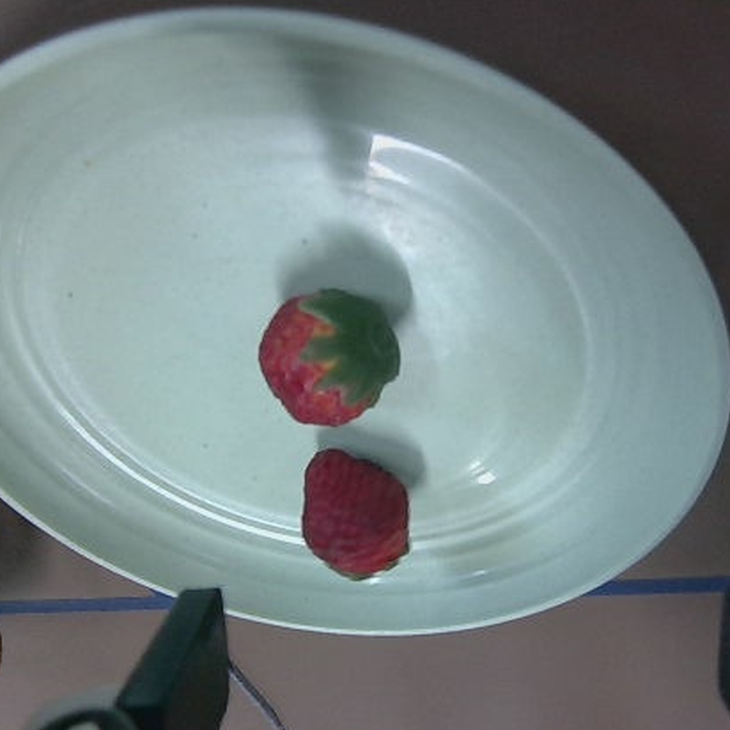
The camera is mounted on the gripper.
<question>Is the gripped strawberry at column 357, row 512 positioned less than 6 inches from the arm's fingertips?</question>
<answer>yep</answer>
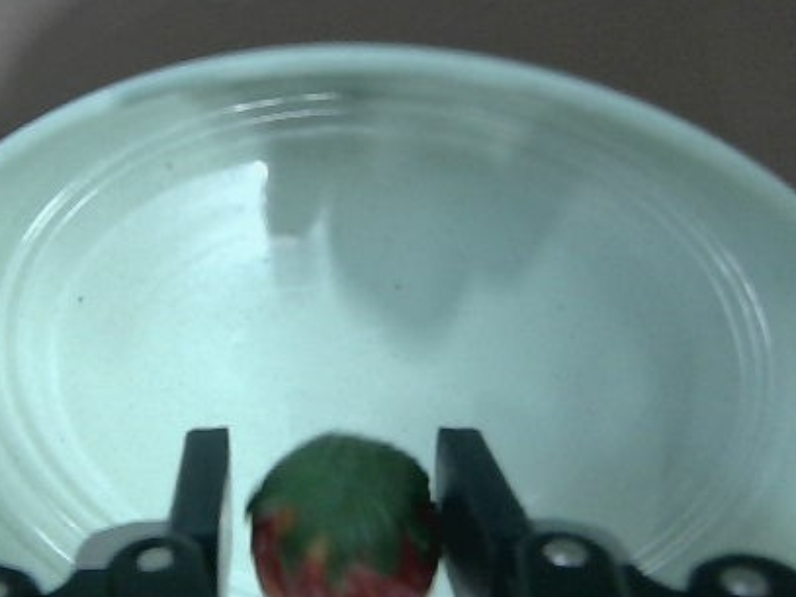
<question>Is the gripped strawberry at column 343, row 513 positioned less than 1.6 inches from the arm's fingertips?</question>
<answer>yep</answer>
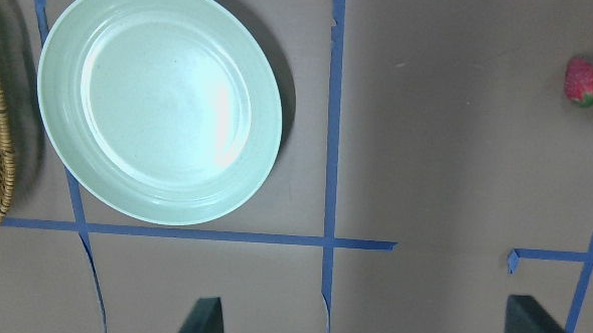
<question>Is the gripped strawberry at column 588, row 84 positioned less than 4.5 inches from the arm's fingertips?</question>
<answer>nope</answer>
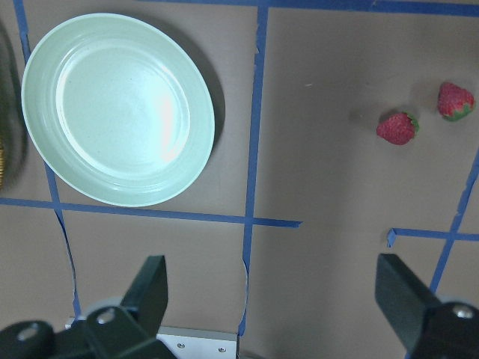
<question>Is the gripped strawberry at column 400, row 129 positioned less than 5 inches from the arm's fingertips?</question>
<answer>nope</answer>
